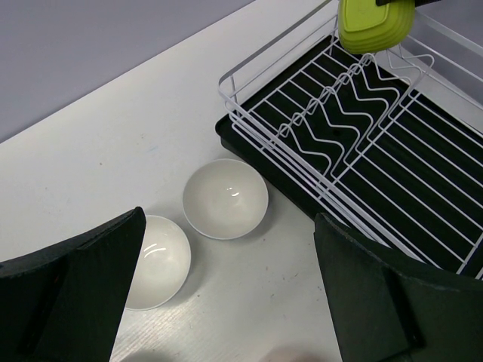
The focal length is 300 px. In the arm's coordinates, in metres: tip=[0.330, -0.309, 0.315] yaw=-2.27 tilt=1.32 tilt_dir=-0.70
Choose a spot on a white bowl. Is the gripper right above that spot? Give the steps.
White bowl: pixel (225, 195)
Where the gripper would land: (233, 284)
Error right in the picture ≈ -0.015 m
Error up in the picture ≈ 0.125 m
Picture right, in the arm's axes = (cos(yaw), sin(yaw)) = (cos(-2.27), sin(-2.27)) = (-0.644, -0.765)
Picture up, in the arm's axes = (-sin(yaw), cos(yaw)) = (0.765, -0.644)
Move = error right * picture right + error up * picture up = -0.015 * (-0.644, -0.765) + 0.125 * (0.765, -0.644) = (0.105, -0.069) m
Target = tip + move = (0.330, -0.309) + (0.105, -0.069) = (0.435, -0.378) m
Length of the move = sqrt(0.105^2 + (-0.069)^2) = 0.126 m
Lined up (within 0.02 m)? 0.126 >= 0.02, so no
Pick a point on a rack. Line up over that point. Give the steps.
Rack: pixel (373, 124)
Where the gripper would land: (233, 284)
Error right in the picture ≈ 0.212 m
Error up in the picture ≈ 0.232 m
Picture right, in the arm's axes = (cos(yaw), sin(yaw)) = (cos(-2.27), sin(-2.27)) = (-0.644, -0.765)
Picture up, in the arm's axes = (-sin(yaw), cos(yaw)) = (0.765, -0.644)
Move = error right * picture right + error up * picture up = 0.212 * (-0.644, -0.765) + 0.232 * (0.765, -0.644) = (0.041, -0.312) m
Target = tip + move = (0.330, -0.309) + (0.041, -0.312) = (0.371, -0.621) m
Length of the move = sqrt(0.041^2 + (-0.312)^2) = 0.315 m
Lined up before moving (within 0.02 m)? 0.315 >= 0.02, so no
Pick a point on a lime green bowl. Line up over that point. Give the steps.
Lime green bowl: pixel (371, 28)
Where the gripper would land: (233, 284)
Error right in the picture ≈ 0.184 m
Error up in the picture ≈ 0.318 m
Picture right, in the arm's axes = (cos(yaw), sin(yaw)) = (cos(-2.27), sin(-2.27)) = (-0.644, -0.765)
Picture up, in the arm's axes = (-sin(yaw), cos(yaw)) = (0.765, -0.644)
Move = error right * picture right + error up * picture up = 0.184 * (-0.644, -0.765) + 0.318 * (0.765, -0.644) = (0.125, -0.346) m
Target = tip + move = (0.330, -0.309) + (0.125, -0.346) = (0.455, -0.655) m
Length of the move = sqrt(0.125^2 + (-0.346)^2) = 0.368 m
Lined up before moving (within 0.02 m)? 0.368 >= 0.02, so no
